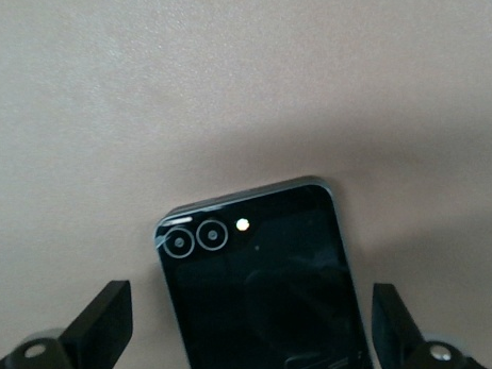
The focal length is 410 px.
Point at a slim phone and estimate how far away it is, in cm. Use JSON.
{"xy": [255, 265], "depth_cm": 16.6}
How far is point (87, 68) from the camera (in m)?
0.168
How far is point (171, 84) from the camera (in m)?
0.169
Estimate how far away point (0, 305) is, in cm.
17.6
